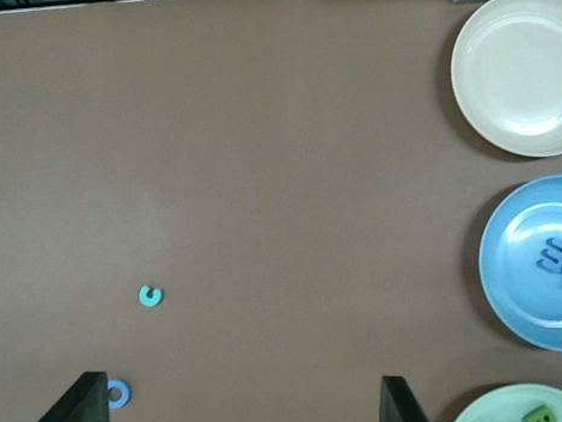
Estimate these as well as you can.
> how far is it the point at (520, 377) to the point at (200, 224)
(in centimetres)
41.5cm
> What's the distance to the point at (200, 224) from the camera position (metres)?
0.551m
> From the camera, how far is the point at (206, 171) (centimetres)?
55.6cm
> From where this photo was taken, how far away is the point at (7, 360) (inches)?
21.2in
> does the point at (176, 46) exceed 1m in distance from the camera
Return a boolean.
False
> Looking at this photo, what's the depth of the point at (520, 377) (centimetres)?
53.3cm
